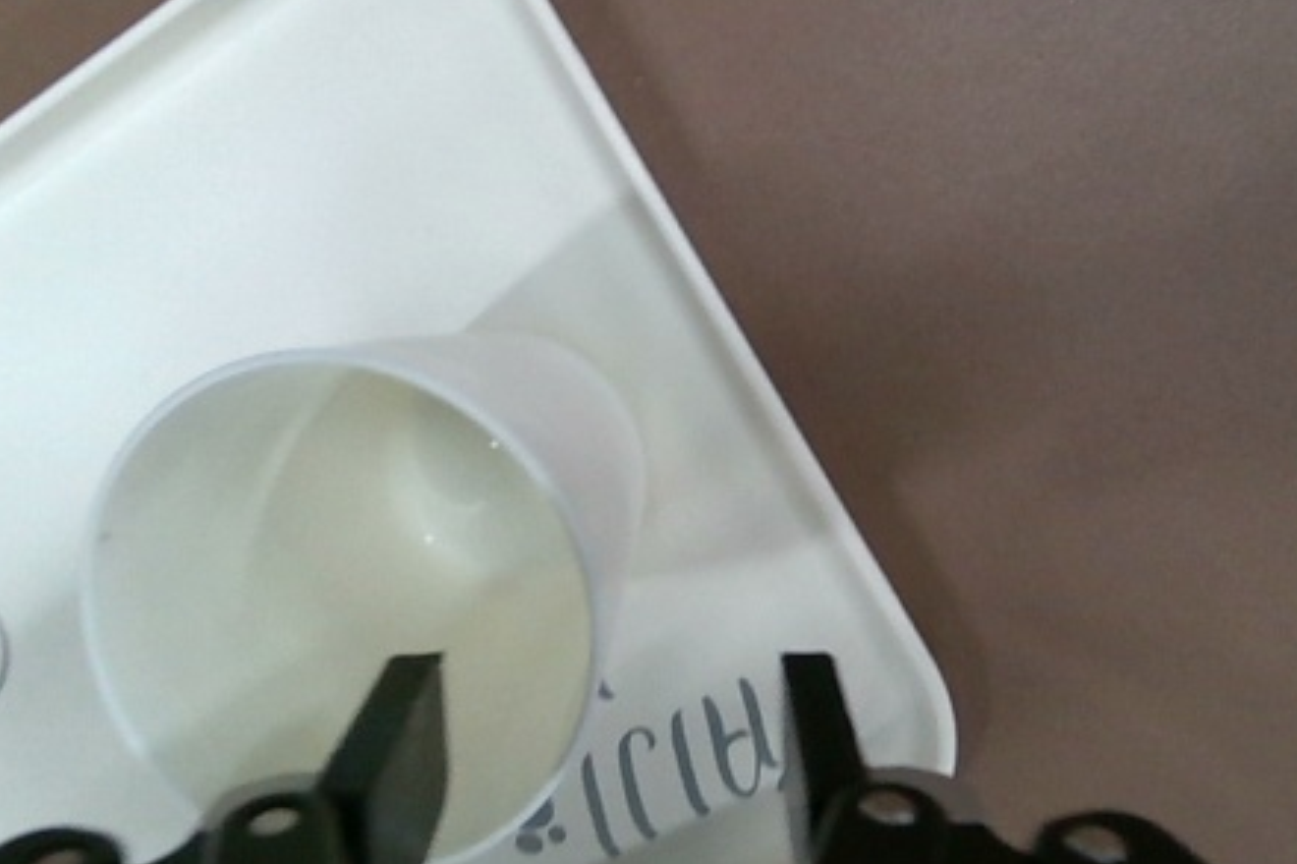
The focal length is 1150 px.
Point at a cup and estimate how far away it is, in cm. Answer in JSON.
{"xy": [319, 511], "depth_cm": 22.4}
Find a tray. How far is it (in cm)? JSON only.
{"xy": [361, 140], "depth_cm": 23.4}
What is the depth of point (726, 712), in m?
0.239
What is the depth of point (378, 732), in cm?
13.6
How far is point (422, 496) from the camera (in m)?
0.238
